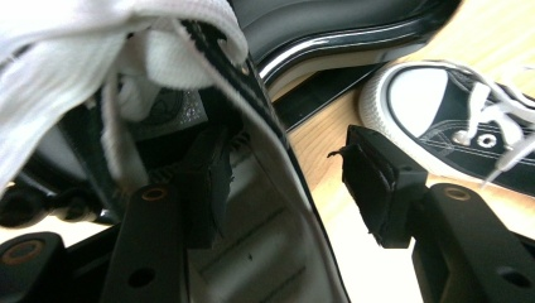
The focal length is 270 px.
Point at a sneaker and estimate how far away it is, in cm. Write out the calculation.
Pixel: (456, 118)
Edges: (441, 174), (465, 65)
Apparent size = sqrt((465 - 441)**2 + (174 - 65)**2) = 112 px
Real size ~ 8.9 cm
Depth = focal length * real size / apparent size = 270 * 8.9 / 112 = 21.5 cm
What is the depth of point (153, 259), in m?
0.053
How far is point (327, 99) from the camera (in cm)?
24.8
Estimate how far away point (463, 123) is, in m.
0.201
